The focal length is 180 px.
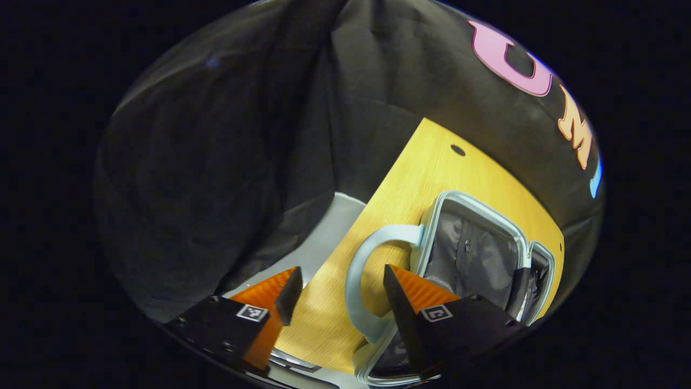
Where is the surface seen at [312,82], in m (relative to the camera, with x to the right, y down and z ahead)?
(-0.098, -0.396, 0.407)

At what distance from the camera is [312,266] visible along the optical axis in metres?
0.681

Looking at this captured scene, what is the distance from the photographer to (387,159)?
2.228ft

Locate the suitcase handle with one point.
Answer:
[359,270]

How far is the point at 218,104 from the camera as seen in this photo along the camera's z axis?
0.668ft

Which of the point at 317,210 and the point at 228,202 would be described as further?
the point at 317,210

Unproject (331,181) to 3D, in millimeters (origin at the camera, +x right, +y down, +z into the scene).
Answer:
(-61, -82, 770)

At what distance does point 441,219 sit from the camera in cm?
21.8

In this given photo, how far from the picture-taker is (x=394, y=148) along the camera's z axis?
62.3 centimetres

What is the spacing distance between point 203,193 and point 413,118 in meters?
0.647

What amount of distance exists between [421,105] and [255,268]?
902 mm

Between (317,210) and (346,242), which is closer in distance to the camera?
(346,242)

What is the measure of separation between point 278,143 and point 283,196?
221mm

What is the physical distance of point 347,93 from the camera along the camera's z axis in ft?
1.686

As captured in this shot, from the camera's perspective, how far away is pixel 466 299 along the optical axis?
0.198ft

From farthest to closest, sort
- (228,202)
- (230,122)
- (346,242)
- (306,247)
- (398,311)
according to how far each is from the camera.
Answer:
(306,247)
(228,202)
(230,122)
(346,242)
(398,311)

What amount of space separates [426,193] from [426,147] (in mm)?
174

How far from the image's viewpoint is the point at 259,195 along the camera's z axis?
1.475 ft
